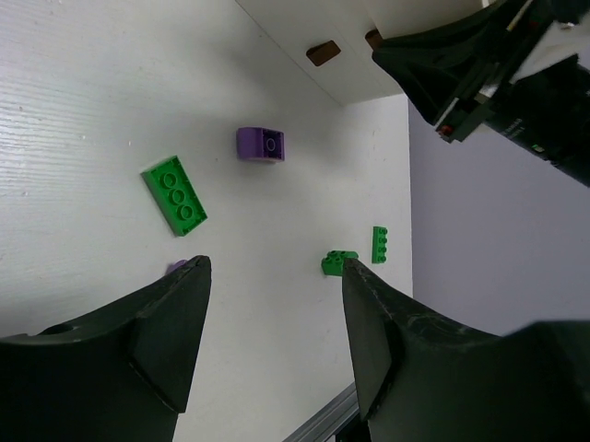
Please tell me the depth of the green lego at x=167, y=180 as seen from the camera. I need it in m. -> About 0.309 m.
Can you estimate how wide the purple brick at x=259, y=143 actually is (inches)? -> roughly 1.3 in
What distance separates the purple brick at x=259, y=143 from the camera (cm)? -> Around 37.4 cm.
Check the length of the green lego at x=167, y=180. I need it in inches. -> Around 2.5 in, longest side.
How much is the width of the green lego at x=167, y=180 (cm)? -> Around 3.4 cm across.
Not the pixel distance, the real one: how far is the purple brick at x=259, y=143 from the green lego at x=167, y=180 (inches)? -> Somewhere around 4.3 in.
